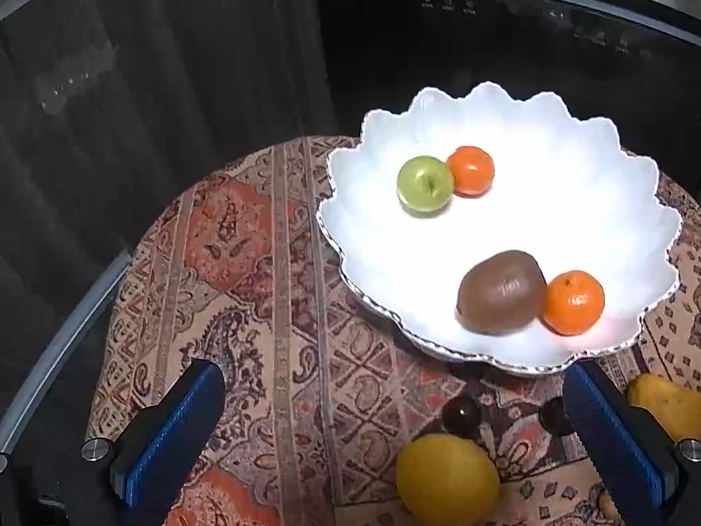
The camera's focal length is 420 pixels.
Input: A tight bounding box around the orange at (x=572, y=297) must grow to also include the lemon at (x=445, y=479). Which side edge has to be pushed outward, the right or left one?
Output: Left.
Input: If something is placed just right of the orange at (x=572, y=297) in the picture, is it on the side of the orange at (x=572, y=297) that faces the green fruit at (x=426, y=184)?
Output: No.
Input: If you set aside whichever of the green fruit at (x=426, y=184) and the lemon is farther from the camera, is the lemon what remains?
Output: Yes.
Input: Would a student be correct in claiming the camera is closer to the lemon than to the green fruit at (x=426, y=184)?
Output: Yes.
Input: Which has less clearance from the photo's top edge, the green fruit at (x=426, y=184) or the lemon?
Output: The green fruit.
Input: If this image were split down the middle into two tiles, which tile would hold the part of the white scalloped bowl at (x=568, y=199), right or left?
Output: Right.
